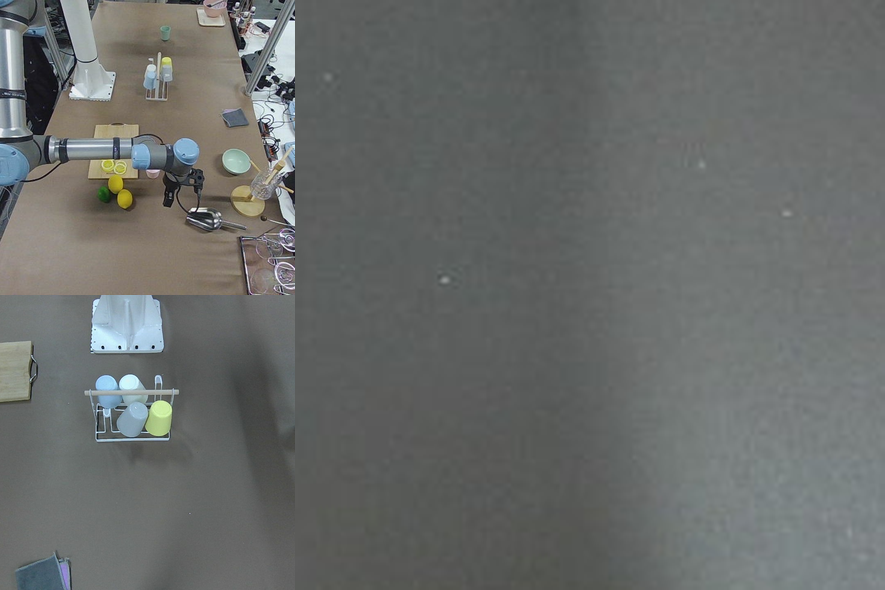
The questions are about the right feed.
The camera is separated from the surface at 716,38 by 10.6 in.
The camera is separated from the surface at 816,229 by 10.7 in.
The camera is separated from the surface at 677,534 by 11.3 in.
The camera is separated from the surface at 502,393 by 11.3 in.
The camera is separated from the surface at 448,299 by 11.3 in.
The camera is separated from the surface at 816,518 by 11.1 in.
